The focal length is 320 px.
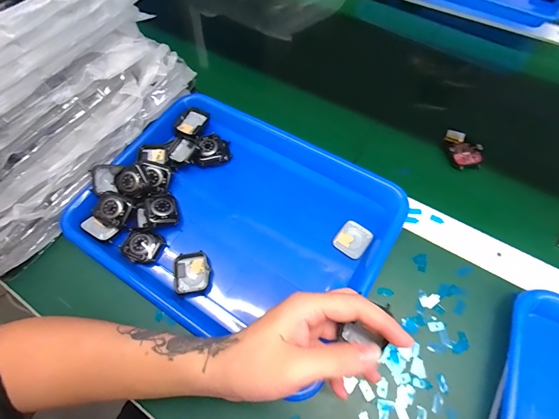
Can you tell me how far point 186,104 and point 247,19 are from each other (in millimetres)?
474

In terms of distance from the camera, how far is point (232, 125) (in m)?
0.414

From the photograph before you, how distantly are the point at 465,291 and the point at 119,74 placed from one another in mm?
447

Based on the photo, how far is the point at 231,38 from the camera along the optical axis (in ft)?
3.542

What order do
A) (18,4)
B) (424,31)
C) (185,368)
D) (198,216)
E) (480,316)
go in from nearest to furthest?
(185,368), (18,4), (480,316), (198,216), (424,31)

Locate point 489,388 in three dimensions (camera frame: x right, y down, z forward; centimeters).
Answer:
(19.0, 16.3, 29.9)

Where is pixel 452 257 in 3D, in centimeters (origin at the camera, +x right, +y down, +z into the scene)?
(18.9, 5.3, 35.9)

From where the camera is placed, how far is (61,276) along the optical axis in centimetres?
38.1

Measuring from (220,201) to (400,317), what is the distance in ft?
0.813

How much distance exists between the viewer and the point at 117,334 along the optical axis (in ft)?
0.847

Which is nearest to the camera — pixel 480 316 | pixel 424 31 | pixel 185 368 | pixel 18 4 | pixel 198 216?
pixel 185 368

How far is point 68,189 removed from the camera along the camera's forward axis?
354 mm

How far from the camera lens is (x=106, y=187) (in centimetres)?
37.9

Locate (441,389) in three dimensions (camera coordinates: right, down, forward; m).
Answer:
(0.149, 0.166, 0.301)

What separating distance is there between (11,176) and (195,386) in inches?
11.18

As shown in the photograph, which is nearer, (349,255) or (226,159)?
(349,255)

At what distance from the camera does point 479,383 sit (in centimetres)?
30.2

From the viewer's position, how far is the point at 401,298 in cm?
34.0

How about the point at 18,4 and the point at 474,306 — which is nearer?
the point at 18,4

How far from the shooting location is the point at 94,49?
0.332 m

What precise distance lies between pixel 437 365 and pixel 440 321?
0.137 feet

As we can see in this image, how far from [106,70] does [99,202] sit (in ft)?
0.488
